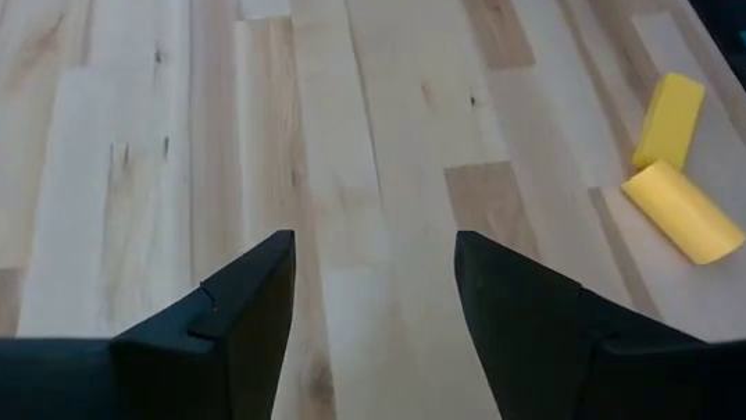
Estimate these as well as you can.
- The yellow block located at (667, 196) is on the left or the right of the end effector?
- Right.
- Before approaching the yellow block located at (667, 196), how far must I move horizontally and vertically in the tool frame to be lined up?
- Right: 7.1 in / down: 1.8 in.
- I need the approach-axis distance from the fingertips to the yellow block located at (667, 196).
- 5.6 in.
